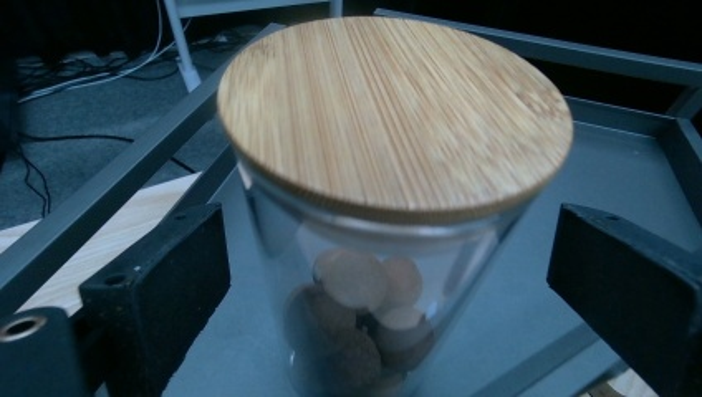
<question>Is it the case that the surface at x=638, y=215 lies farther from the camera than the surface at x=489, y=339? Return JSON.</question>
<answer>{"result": true}</answer>
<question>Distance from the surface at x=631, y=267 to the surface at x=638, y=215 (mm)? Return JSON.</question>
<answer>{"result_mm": 201}</answer>
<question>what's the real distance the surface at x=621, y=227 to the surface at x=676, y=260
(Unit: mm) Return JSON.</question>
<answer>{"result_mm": 13}</answer>
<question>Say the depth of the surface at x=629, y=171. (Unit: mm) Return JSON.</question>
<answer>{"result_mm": 252}</answer>
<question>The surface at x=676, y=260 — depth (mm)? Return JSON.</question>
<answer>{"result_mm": 61}</answer>
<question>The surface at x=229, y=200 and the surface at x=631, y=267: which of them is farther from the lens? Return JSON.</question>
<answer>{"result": "surface at x=229, y=200"}</answer>
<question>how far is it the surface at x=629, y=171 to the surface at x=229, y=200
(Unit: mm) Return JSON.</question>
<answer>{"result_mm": 274}</answer>
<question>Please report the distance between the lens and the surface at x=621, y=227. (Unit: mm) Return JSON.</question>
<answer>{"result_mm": 73}</answer>
